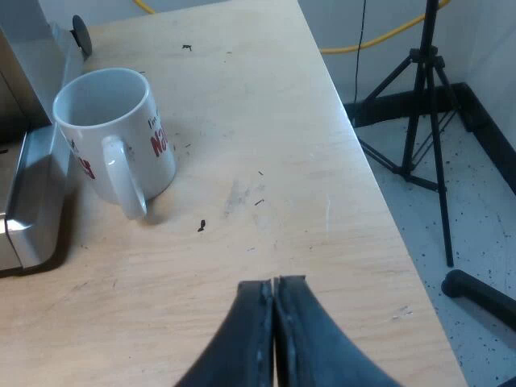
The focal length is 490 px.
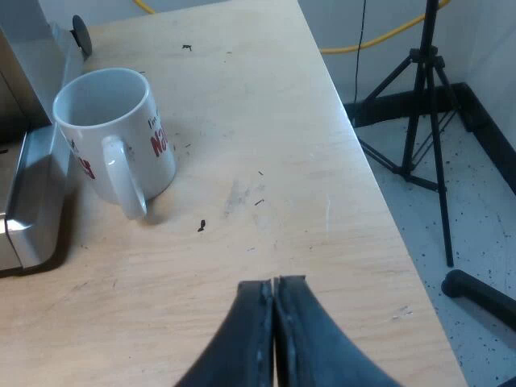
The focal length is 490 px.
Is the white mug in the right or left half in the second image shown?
left
